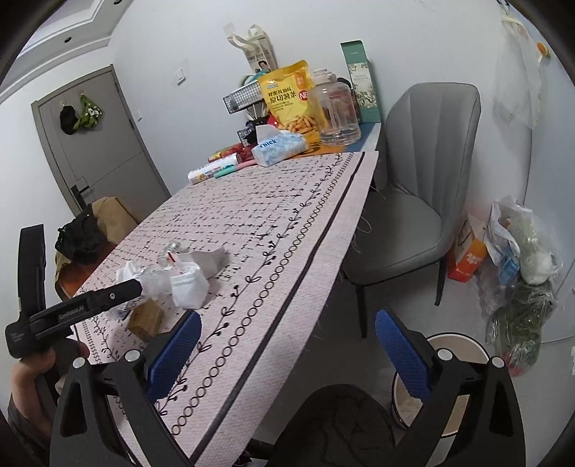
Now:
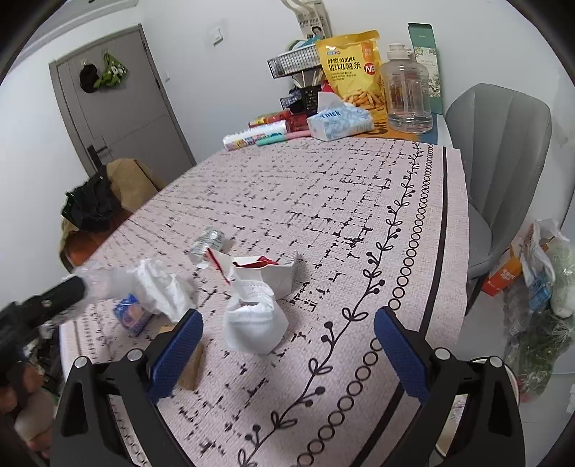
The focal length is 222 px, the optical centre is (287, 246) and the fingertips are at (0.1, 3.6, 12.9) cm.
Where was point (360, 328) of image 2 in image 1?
[254, 285]
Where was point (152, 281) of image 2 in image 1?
[132, 274]
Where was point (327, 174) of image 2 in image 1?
[259, 193]
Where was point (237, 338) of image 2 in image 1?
[178, 297]
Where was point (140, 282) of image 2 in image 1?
[125, 276]
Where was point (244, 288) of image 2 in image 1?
[183, 267]
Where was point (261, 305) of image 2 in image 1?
[189, 273]
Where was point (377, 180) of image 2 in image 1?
[293, 191]
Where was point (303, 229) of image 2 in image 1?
[232, 234]
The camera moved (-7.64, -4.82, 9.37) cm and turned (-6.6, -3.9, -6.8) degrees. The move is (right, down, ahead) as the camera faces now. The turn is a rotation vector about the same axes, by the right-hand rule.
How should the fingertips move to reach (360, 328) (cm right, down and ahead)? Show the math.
In image 1: (254, 285)
Lens distortion: too large to triangulate
Estimated depth ≈ 14.9 cm
Right of the camera ≈ 5.3 cm
Down from the camera ≈ 6.0 cm
From the fingertips = (right, down, depth) − fingertips = (5.3, 6.0, 14.9) − (0.1, 3.6, 12.9) = (5.2, 2.4, 2.0) cm
Between the fingers? no
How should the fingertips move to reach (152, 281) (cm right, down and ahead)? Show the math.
In image 1: (132, 274)
Lens distortion: large, but it mostly cancels out here
Corrected for the turn = (132, 274) rotated by (6.6, 3.9, 6.8) degrees = (153, 231)
Shift in y = 231 − 281 = -50 px
Pixels from centre = 231 − 246 = -15 px
Depth = (focal length × move down − pixels from centre × move ahead) / shift = (222 × (-4.82) − (-15) × 9.37) / (-50) = (-1070.04 − (-140.55)) / (-50) = -929.49 / (-50) = 18.6 cm
Right of the camera ≈ -13.3 cm
Down from the camera ≈ 3.4 cm
From the fingertips = (right, down, depth) − fingertips = (-13.3, 3.4, 18.6) − (0.1, 3.6, 12.9) = (-13.4, -0.2, 5.7) cm
Between the fingers? no
